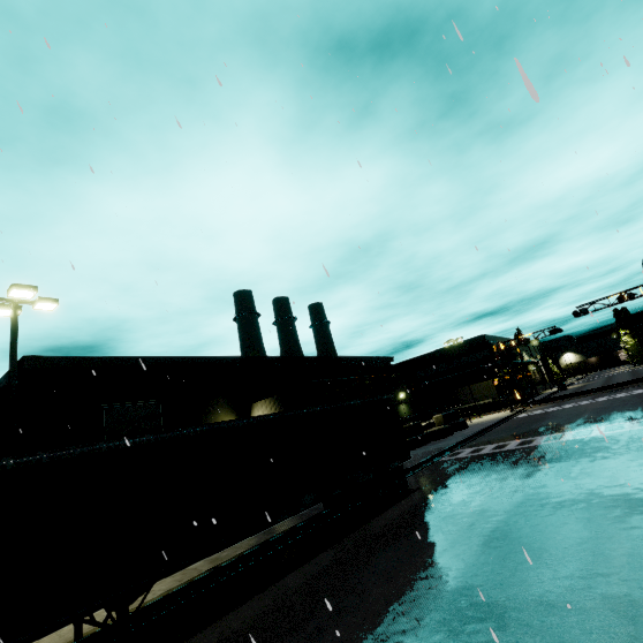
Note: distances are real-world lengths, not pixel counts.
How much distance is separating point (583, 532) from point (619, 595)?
8.38 ft

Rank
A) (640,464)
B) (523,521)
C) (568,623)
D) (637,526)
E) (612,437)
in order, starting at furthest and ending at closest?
(612,437), (640,464), (523,521), (637,526), (568,623)

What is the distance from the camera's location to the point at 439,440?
30.5 meters

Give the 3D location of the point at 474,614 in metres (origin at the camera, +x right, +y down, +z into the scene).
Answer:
(2.39, 4.56, 5.86)

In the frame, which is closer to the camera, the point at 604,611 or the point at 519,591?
the point at 604,611

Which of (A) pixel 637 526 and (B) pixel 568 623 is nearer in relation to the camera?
(B) pixel 568 623

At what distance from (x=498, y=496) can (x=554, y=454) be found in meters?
5.72

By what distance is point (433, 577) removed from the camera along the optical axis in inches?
293

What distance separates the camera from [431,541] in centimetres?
944

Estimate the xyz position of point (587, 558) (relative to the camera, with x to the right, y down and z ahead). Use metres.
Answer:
(4.75, 4.21, 6.61)

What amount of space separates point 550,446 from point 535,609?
14363 millimetres

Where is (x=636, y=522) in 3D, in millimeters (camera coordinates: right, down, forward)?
(6398, 4068, 7460)

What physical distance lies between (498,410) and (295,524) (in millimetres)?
41055

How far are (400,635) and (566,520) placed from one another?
5.15 meters

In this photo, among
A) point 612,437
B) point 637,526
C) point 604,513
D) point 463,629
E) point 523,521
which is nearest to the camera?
point 463,629

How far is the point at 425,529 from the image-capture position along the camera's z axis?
34.2ft

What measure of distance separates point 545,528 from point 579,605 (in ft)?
10.9

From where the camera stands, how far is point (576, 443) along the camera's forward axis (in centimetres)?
1676

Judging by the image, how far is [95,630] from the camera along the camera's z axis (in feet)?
28.1

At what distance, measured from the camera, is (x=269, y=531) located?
1386 cm

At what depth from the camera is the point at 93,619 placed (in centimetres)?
795

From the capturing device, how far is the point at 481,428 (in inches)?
1265

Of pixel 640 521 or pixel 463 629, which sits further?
pixel 640 521
